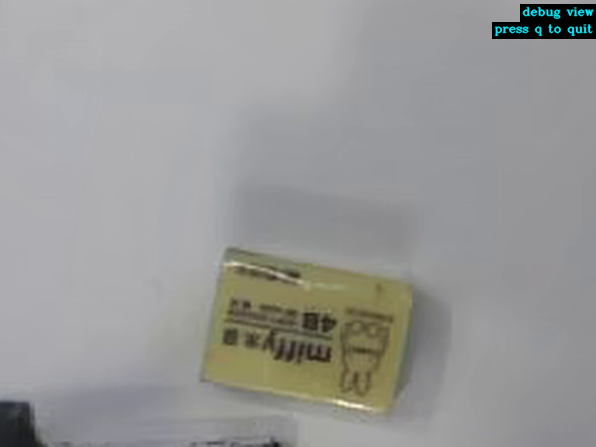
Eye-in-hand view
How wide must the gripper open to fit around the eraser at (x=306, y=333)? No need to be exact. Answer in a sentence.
That'd be about 1 in.

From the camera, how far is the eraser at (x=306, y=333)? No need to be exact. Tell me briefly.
Close to 8 in.

